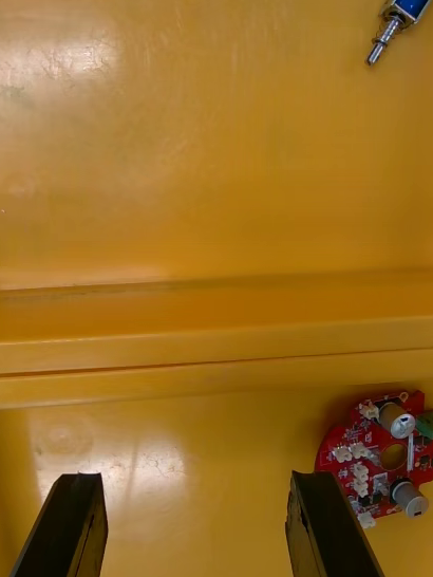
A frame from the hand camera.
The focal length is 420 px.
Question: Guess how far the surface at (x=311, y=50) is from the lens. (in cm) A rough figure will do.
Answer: about 21 cm

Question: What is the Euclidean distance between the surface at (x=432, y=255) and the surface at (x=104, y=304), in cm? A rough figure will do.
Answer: about 18 cm

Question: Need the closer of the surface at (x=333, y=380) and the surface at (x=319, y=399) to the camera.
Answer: the surface at (x=333, y=380)

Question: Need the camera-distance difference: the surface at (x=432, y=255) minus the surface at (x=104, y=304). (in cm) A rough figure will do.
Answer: about 3 cm

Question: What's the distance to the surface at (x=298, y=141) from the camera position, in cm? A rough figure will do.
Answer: about 22 cm

